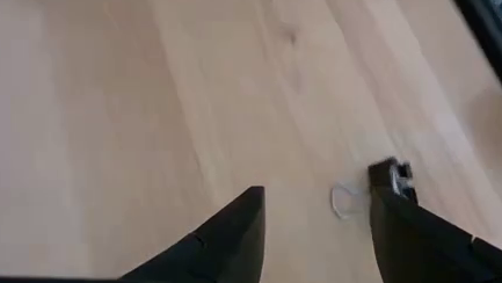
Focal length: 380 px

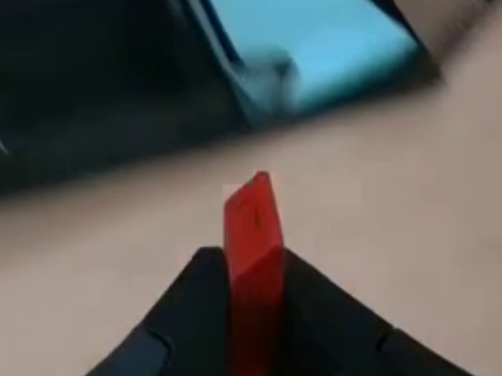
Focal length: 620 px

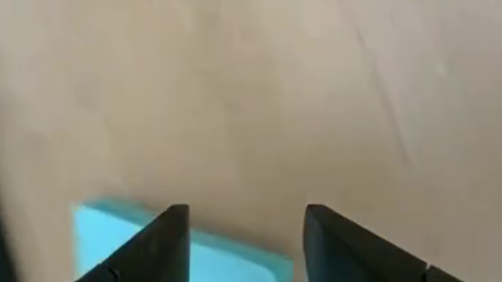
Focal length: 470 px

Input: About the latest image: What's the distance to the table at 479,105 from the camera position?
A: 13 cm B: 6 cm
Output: A
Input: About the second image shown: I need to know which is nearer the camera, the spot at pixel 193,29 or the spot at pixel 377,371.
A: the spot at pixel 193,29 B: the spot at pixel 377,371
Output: B
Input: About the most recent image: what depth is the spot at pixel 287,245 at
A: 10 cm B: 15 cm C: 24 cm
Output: B
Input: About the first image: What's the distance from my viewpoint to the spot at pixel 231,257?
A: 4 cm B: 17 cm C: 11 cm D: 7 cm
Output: D
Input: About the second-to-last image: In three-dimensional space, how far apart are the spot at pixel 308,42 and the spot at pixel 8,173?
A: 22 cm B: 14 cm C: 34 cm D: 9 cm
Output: B
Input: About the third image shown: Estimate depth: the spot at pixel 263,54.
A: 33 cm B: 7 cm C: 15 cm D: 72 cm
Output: C
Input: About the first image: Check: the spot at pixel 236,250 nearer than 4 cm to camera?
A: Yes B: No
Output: B
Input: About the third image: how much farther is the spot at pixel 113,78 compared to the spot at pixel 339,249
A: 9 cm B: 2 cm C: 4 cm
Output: A
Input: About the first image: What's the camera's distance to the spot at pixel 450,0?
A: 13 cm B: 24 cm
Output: B
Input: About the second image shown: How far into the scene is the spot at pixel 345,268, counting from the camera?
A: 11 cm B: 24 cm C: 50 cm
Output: B
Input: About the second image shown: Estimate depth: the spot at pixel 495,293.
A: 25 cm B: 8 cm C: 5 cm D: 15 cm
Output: A
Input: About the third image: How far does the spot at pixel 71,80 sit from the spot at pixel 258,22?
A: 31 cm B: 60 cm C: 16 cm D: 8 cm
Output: D
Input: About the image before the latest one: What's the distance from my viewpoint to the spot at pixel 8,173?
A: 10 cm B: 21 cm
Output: B
